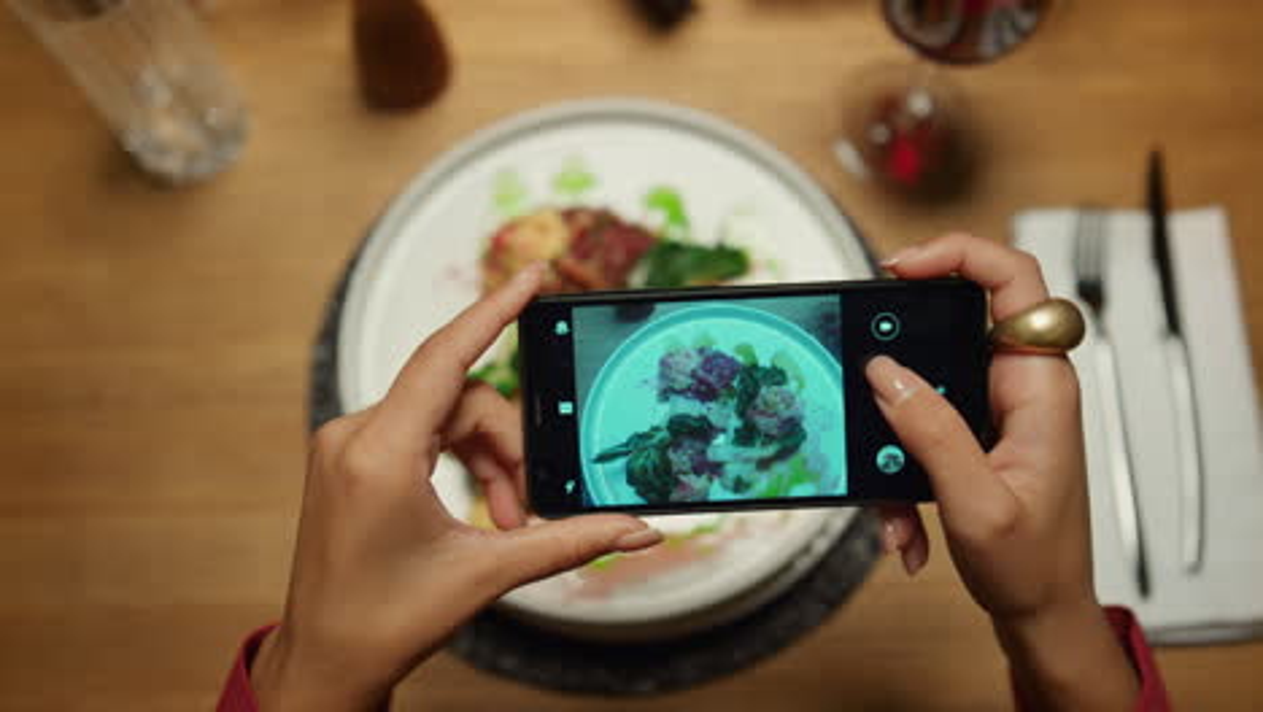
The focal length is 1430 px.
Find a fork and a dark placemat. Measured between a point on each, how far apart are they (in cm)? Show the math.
Fork: at (1110, 387), depth ≈ 69.2 cm
Dark placemat: at (627, 659), depth ≈ 68.0 cm
Offset in the image plane ≈ 26.8 cm
Depth offset = 69.2 − 68.0 = 1.2 cm
Straight-line distance = √(offset in the image plane² + depth offset²) = √(26.8² + 1.2²) = 26.8 cm
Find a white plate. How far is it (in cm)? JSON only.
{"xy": [619, 182], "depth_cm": 73.9}
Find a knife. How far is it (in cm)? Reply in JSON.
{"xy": [1180, 378], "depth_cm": 69.8}
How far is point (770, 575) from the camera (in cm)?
66.2
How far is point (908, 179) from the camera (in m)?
0.748
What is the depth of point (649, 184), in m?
0.738
